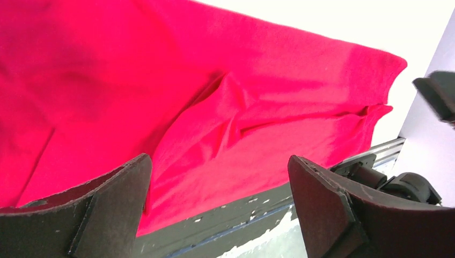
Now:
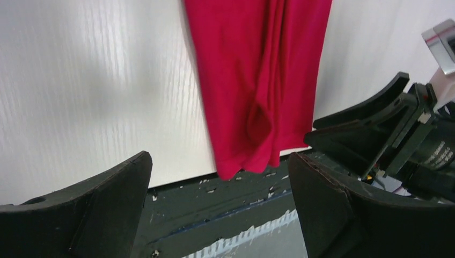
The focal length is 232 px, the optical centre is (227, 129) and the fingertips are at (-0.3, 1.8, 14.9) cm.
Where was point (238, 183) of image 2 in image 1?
[223, 210]
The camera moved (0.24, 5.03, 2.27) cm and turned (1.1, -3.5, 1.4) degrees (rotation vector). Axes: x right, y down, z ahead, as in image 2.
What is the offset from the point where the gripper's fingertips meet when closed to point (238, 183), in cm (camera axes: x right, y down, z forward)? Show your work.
Match in image 1: (223, 210)
Lens distortion: small
Corrected for the turn = (223, 210) rotated by (-1.1, 3.5, -1.4) degrees = (239, 215)
Shift in y = 215 - 183 = 32 px
Pixels from centre = 215 - 129 = 86 px
Depth = (focal length * move down - pixels from centre * move ahead) / shift = (232 * 5.03 - 86 * 2.27) / 32 = (1166.96 - 195.22) / 32 = 971.74 / 32 = 30.4 cm
Right of the camera = (x - centre x) * depth / focal length = (238 - 227) * 30.4 / 232 = 1.4 cm
Down from the camera = (y - centre y) * depth / focal length = (183 - 129) * 30.4 / 232 = 7.1 cm
From the fingertips = (right, down, depth) - fingertips = (1.4, 7.1, 30.4) - (-0.3, 1.8, 14.9) = (1.7, 5.3, 15.5) cm
Between the fingers? no
